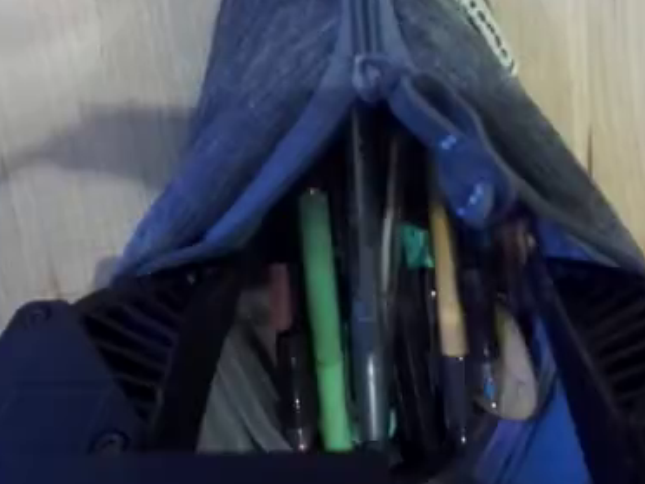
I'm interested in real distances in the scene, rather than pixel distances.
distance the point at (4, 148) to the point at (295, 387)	5.2 inches.
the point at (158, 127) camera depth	9.0 inches.
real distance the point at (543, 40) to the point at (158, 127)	5.9 inches.
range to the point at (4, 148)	8.8 inches.
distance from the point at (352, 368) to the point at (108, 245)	3.9 inches.
